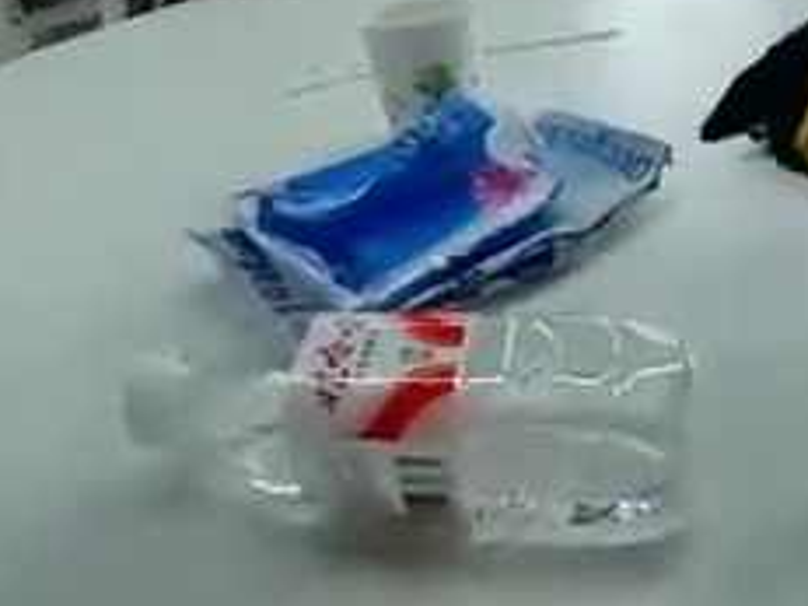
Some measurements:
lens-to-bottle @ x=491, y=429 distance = 19.0 cm.
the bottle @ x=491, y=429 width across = 5.8 cm.
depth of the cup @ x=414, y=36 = 36.7 cm.
